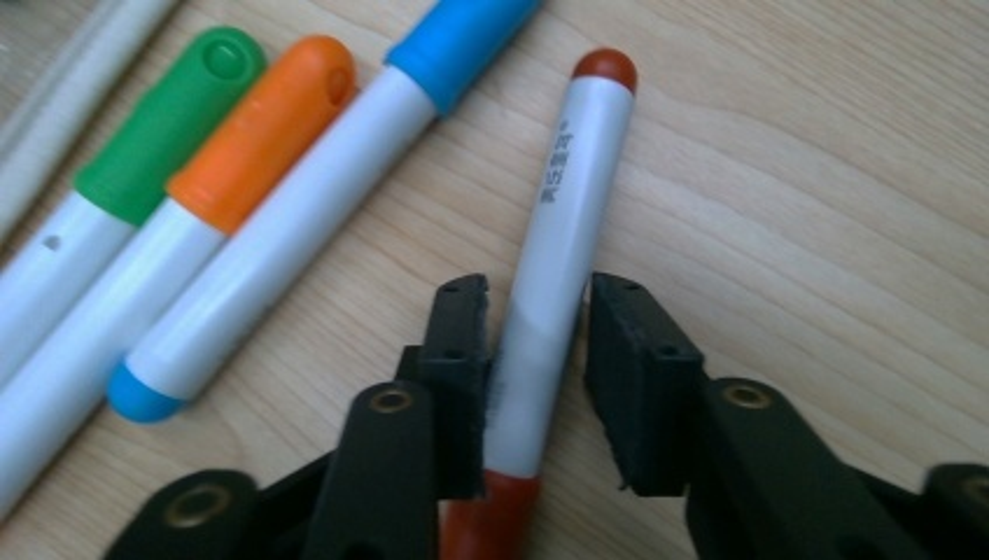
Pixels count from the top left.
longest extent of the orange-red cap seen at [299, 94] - 0.05 metres
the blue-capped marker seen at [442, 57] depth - 0.11 metres
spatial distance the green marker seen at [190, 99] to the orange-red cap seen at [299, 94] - 0.02 metres
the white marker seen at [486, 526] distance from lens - 0.08 metres
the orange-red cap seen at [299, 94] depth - 0.10 metres
